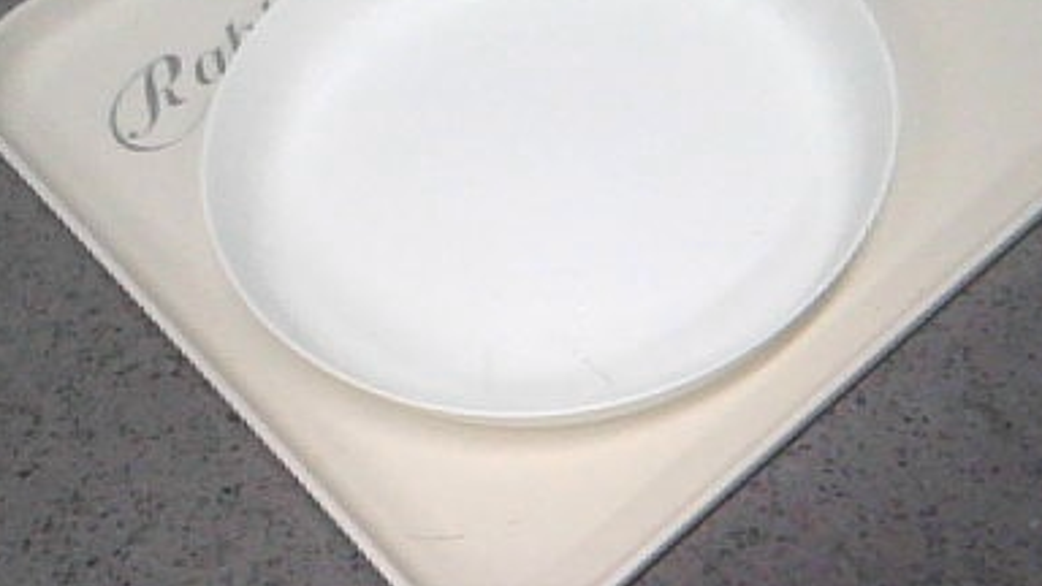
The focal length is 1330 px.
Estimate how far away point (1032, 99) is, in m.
0.36
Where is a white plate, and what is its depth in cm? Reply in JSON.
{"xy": [554, 142], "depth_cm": 37.0}
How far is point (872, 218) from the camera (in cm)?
33.2
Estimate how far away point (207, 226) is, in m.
0.34
